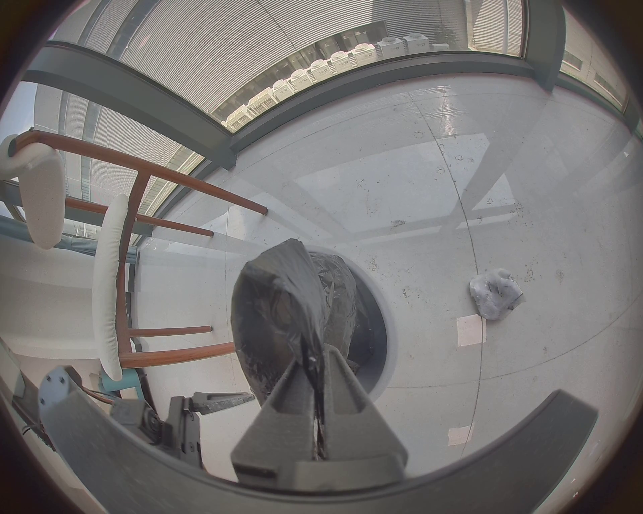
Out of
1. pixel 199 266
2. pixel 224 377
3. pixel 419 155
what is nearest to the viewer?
pixel 419 155

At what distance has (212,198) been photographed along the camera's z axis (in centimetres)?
76.7

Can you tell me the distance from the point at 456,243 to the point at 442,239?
0.109ft

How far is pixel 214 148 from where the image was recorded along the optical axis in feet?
1.970

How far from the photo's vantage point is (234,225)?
0.648m

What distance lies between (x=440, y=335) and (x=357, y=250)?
278mm

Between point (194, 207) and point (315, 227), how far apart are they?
33.02 inches

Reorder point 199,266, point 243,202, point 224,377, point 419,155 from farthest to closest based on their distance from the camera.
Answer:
1. point 199,266
2. point 224,377
3. point 243,202
4. point 419,155

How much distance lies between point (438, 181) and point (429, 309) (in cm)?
30.5

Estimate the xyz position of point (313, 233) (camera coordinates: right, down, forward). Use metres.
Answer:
(-0.025, -0.070, 0.486)

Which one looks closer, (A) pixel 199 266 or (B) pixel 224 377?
(B) pixel 224 377

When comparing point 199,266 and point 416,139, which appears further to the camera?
point 199,266

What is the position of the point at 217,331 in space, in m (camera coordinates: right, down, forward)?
(-0.445, 0.310, 0.629)

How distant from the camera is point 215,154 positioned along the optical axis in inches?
24.23

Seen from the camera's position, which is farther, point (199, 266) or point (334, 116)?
point (199, 266)

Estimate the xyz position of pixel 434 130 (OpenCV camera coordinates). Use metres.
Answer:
(0.313, -0.356, 0.362)

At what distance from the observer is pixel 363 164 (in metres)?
0.445

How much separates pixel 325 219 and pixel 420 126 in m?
0.392

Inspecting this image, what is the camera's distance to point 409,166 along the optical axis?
38.7 cm

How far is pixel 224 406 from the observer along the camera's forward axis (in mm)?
149

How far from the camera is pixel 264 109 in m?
0.592

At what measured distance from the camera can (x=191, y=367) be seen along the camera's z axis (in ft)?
2.351

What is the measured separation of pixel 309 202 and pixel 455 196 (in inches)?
15.41
